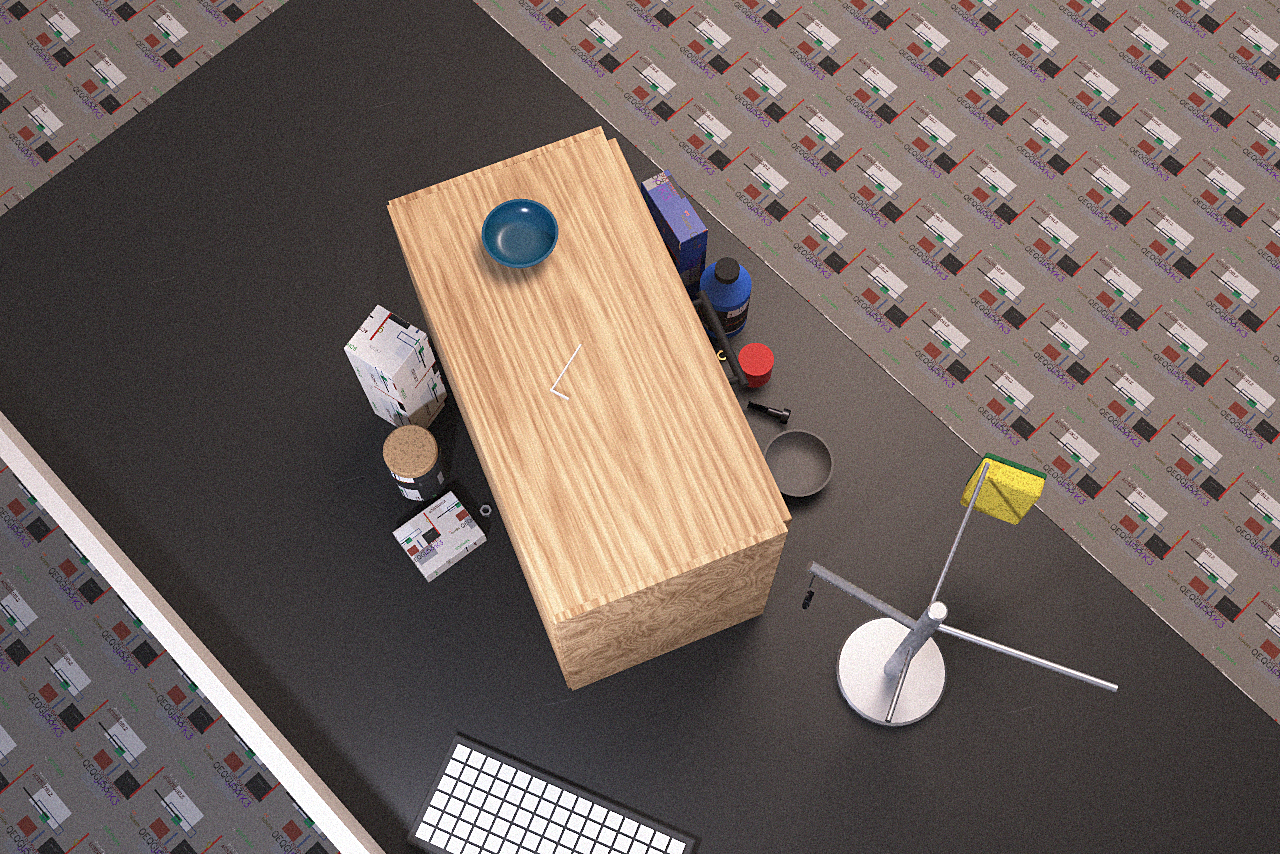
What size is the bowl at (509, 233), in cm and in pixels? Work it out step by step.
Actual size ≈ 7.9 cm
Edge pixels: (481, 233), (557, 233)
Apparent size = 557 − 481 = 76 px
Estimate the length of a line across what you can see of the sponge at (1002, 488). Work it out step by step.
Actual size ≈ 7.2 cm
Edge pixels: (971, 476), (1035, 501)
Apparent size = √((1035 − 971)² + (501 − 476)²) = 69 px
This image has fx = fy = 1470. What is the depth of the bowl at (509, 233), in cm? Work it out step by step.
Distance from the camera = focal length × actual size ÷ apparent size = 1470 × 7.9 ÷ 76 = 152.8 cm
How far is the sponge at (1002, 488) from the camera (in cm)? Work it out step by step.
Distance from the camera = focal length × actual size ÷ apparent size = 1470 × 7.2 ÷ 69 = 153.4 cm
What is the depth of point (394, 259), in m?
1.923
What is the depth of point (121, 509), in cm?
180.4
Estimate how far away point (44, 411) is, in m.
1.850
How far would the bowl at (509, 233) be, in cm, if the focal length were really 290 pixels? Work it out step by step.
Distance from the camera = focal length × actual size ÷ apparent size = 290 × 7.9 ÷ 76 = 30.1 cm
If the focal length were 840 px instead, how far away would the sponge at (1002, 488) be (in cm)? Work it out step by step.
Distance from the camera = focal length × actual size ÷ apparent size = 840 × 7.2 ÷ 69 = 87.7 cm
